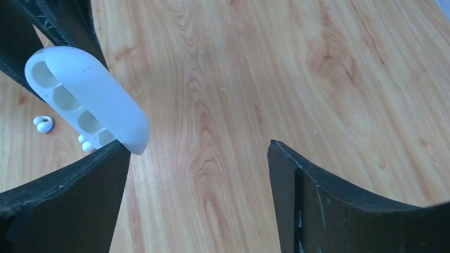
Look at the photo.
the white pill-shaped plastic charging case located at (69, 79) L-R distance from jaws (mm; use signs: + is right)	-51
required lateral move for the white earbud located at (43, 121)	left
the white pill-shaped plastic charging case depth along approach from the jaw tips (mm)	6
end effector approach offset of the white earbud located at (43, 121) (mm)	170
